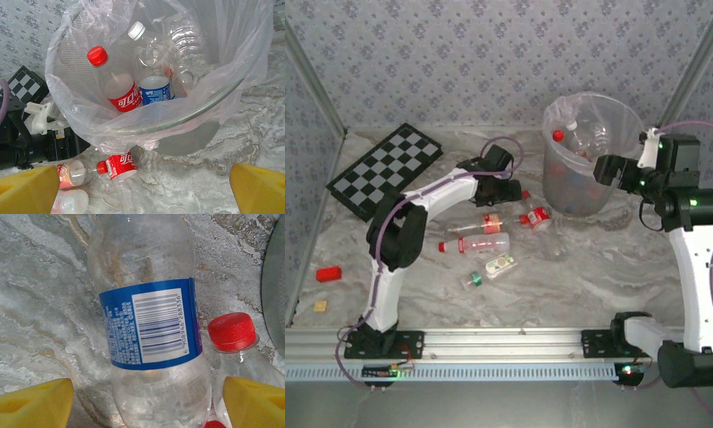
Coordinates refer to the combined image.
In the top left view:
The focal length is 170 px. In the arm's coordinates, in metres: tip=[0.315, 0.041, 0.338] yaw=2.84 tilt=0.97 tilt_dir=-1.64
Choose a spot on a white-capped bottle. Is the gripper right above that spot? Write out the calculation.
White-capped bottle: at (153, 87)
Spot straight below the gripper: (193, 191)
Error right in the image: about -0.029 m
Error up in the image: about 0.157 m
Image right, in the arm's axes = (cos(yaw), sin(yaw)) = (cos(2.84), sin(2.84)) = (-0.955, 0.297)
Image up, in the arm's axes = (-sin(yaw), cos(yaw)) = (-0.297, -0.955)
Move = error right * image right + error up * image up = -0.029 * (-0.955, 0.297) + 0.157 * (-0.297, -0.955) = (-0.019, -0.159) m
New position = tip + move = (0.315, 0.041) + (-0.019, -0.159) = (0.296, -0.118) m
Distance to move = sqrt((-0.019)^2 + (-0.159)^2) = 0.160 m
Lined up (within 0.02 m)? 0.160 >= 0.02, so no
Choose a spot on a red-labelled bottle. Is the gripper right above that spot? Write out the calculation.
Red-labelled bottle: at (119, 85)
Spot straight below the gripper: (193, 191)
Error right in the image: about -0.086 m
Error up in the image: about 0.165 m
Image right, in the arm's axes = (cos(yaw), sin(yaw)) = (cos(2.84), sin(2.84)) = (-0.955, 0.297)
Image up, in the arm's axes = (-sin(yaw), cos(yaw)) = (-0.297, -0.955)
Move = error right * image right + error up * image up = -0.086 * (-0.955, 0.297) + 0.165 * (-0.297, -0.955) = (0.033, -0.183) m
New position = tip + move = (0.315, 0.041) + (0.033, -0.183) = (0.348, -0.142) m
Distance to move = sqrt(0.033^2 + (-0.183)^2) = 0.186 m
Lined up (within 0.02 m)? 0.186 >= 0.02, so no
